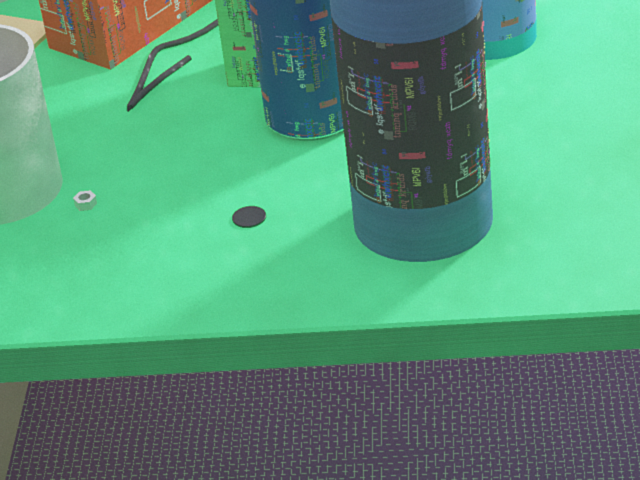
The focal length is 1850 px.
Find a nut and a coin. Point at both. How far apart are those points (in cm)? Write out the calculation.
Nut: at (85, 200), depth ≈ 121.0 cm
Coin: at (249, 216), depth ≈ 118.6 cm
Gap across the image ≈ 10.9 cm
Depth gap = 121.0 - 118.6 = 2.4 cm
Distance = √(gap across the image² + depth gap²) = √(10.9² + 2.4²) = 11.2 cm
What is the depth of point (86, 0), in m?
1.328
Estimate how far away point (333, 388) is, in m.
2.077
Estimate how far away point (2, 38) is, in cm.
121.4
